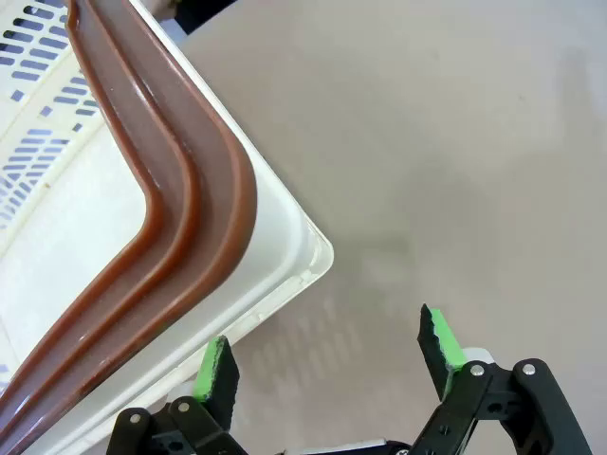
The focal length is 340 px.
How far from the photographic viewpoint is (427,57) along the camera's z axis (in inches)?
9.99

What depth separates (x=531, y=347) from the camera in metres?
0.22

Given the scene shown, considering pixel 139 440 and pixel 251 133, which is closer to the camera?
pixel 139 440

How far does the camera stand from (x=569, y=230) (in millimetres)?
226

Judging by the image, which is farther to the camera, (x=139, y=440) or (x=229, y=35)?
(x=229, y=35)

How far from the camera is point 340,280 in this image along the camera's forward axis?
0.812ft

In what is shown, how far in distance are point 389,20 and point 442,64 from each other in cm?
6.6

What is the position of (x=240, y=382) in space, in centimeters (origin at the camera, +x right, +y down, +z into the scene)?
(-5.5, 10.8, 25.0)

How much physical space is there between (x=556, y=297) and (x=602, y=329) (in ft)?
0.21

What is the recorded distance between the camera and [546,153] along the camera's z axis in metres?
0.23

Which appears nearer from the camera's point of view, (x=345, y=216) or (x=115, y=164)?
(x=345, y=216)

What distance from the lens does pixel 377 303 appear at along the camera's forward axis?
0.795ft

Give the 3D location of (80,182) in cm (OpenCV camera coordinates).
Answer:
(-22.9, -6.2, 28.5)

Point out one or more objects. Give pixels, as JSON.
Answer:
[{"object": "Shopping basket", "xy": [276, 275]}]

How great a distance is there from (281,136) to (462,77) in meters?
0.16

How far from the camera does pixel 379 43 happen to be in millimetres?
260

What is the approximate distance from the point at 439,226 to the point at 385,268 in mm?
52

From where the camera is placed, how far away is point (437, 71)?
25.1 centimetres
